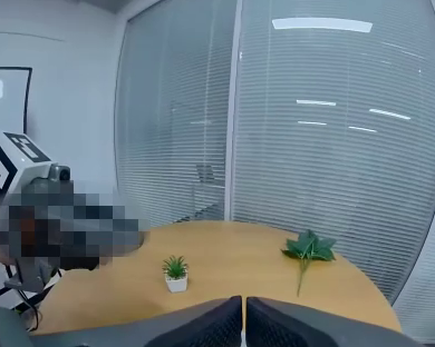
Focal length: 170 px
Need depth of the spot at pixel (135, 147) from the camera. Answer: ~132.7 cm
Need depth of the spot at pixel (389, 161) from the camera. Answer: ~57.1 cm
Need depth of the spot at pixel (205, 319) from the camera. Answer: ~6.1 cm
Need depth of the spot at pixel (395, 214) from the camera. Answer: ~54.1 cm
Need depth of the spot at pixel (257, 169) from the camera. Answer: ~88.7 cm
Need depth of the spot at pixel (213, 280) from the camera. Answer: ~41.5 cm
